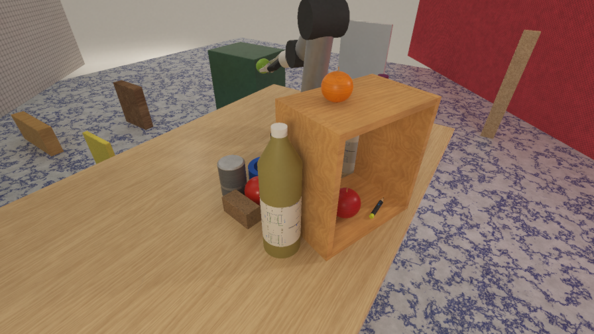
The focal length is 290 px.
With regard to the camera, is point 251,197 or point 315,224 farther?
point 251,197

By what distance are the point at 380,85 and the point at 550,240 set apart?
1.805 meters

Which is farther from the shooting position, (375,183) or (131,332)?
(375,183)

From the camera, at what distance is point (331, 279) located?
0.625 meters

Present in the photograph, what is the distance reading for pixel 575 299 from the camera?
144.1cm

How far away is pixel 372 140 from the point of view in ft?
2.660

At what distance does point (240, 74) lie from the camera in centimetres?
238.9

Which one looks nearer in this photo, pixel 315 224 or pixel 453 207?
pixel 315 224

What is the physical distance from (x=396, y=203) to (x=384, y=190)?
0.053 m

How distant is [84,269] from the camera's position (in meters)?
0.637

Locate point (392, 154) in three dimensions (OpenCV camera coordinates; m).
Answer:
(0.250, -0.034, 0.771)

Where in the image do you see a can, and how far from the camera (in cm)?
(232, 173), 77.3 cm

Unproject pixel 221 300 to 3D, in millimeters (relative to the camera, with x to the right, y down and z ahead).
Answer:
(-151, 265, 582)

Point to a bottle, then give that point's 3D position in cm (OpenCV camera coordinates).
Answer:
(280,194), at (-3.1, 5.2, 56.0)

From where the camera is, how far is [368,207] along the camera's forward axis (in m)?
0.791

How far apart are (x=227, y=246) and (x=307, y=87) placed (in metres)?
0.539

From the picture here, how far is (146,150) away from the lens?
41.12 inches

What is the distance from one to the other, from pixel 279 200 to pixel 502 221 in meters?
1.898

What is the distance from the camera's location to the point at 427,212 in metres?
1.936

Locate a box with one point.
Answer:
[241, 209]
